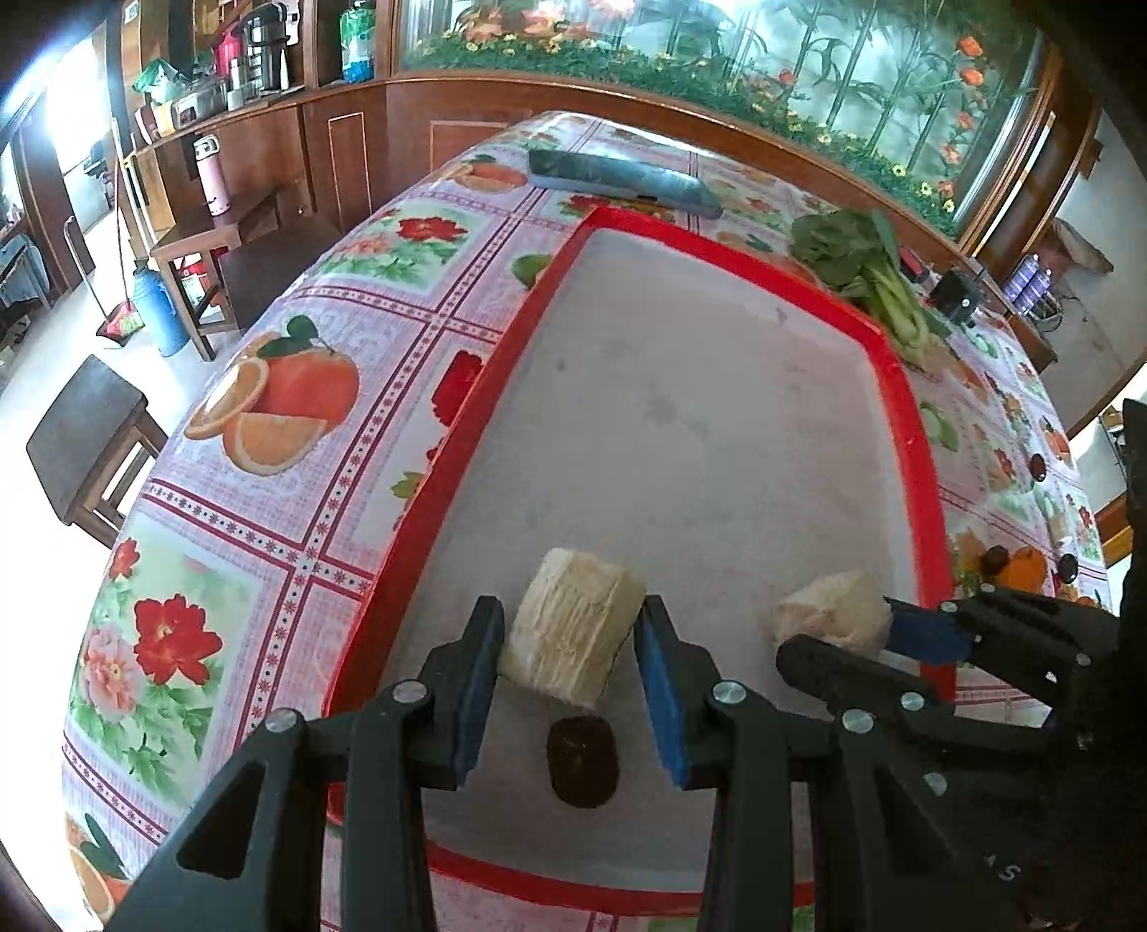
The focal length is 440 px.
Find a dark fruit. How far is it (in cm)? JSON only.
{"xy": [579, 745], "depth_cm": 11.0}
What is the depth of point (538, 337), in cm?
18.8
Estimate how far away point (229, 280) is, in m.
0.60
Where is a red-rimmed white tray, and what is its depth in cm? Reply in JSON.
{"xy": [682, 412], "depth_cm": 18.3}
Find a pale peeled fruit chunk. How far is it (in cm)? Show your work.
Position in the image: (579, 609)
Opposite edges: (544, 693), (600, 559)
Span in the image = √((600 − 544)² + (693 − 559)²) = 145 px
Physical span ≈ 3.6 cm
Distance from the camera = focal length × physical span / span in the image = 440 × 3.6 / 145 = 10.9 cm
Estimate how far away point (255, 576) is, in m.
0.12
